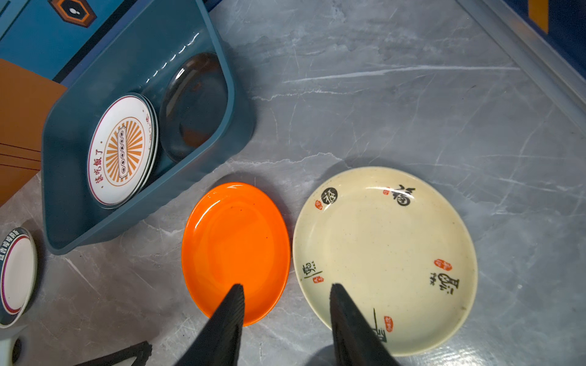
Operator: For a straight-on approach to the plastic bin at (171, 32), what lateral and vertical repositioning does the gripper need first in cm?
Robot: Left 17.2 cm / up 13.2 cm
Operator: How far should the hand move laterally to line up with the cream plate at (381, 238) in cm?
Robot: Right 9.5 cm
Operator: Is the orange plate at (235, 249) further left than the gripper is?
Robot: Yep
Operator: Would a 20 cm advance of the TCP along its approach vector fall short of the orange plate at (235, 249)?
Robot: Nope
Operator: would 6 cm of forward travel leave the gripper short of the cream plate at (381, 238)
Robot: Yep
Operator: remaining end effector advance to the plastic bin at (171, 32) in cm?
Robot: Approx. 31.8 cm
